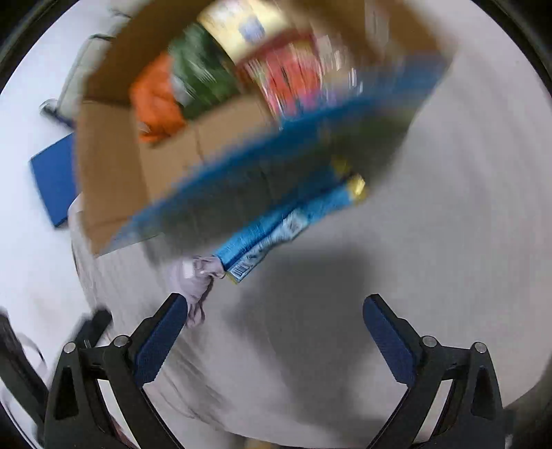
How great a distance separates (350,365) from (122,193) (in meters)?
0.34

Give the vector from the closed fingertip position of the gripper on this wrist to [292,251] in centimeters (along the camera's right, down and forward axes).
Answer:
(1.5, -2.1, 5.7)

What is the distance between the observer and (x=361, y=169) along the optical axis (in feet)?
0.50

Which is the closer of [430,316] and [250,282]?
[430,316]

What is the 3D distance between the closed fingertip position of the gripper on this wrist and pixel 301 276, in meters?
0.06

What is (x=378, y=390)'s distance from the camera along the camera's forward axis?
17.2cm

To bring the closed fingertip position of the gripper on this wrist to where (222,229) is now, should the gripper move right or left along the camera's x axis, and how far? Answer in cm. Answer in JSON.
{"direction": "left", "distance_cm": 5.2}

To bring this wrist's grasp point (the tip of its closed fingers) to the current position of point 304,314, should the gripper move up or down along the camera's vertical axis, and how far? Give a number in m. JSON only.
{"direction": "down", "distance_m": 0.040}

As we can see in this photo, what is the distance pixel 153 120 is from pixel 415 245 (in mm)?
302

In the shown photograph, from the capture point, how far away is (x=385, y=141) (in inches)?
5.46

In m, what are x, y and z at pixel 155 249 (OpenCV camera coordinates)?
(-0.164, 0.021, 0.262)

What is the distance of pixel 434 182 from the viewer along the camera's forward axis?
0.13m

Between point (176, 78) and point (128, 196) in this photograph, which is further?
point (128, 196)

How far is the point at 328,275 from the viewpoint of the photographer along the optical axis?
17.7 cm

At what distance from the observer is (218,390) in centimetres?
27.5

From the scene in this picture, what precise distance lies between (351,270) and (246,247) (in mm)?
97

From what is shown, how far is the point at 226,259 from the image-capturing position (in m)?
0.21

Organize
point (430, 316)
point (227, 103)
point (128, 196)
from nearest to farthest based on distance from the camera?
point (430, 316), point (227, 103), point (128, 196)

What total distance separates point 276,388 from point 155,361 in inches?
8.78

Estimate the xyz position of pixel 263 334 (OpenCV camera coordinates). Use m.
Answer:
(-0.011, 0.109, 0.215)

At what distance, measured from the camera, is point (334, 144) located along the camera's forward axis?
0.15 meters

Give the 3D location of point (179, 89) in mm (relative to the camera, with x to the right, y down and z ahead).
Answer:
(-103, -158, 177)

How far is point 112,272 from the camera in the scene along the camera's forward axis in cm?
33.9

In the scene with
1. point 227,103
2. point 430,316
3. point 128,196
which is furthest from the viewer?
point 128,196

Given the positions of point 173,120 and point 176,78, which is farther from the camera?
point 173,120

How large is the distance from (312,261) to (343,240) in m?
0.03

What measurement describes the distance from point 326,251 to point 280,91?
140 mm
